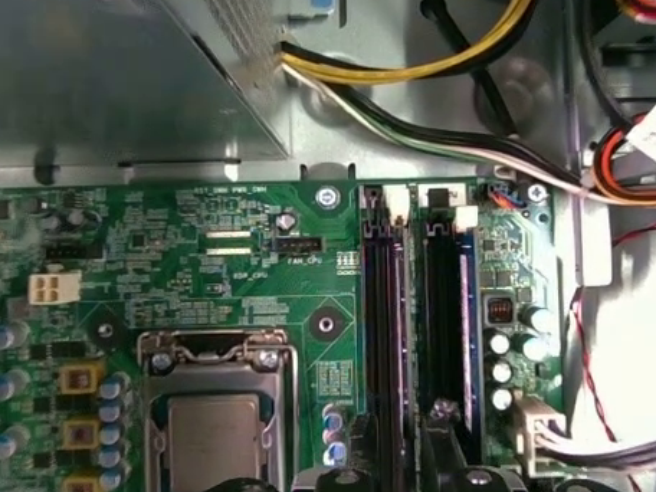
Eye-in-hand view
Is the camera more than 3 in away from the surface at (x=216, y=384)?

Yes

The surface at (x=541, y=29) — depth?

It's about 20.3 cm away.

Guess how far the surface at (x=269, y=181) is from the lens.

About 19.8 cm from the camera.

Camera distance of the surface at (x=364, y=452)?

Its depth is about 12.9 cm.

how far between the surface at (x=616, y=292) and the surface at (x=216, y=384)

Somewhere around 14.8 cm.

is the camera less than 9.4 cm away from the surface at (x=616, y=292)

No

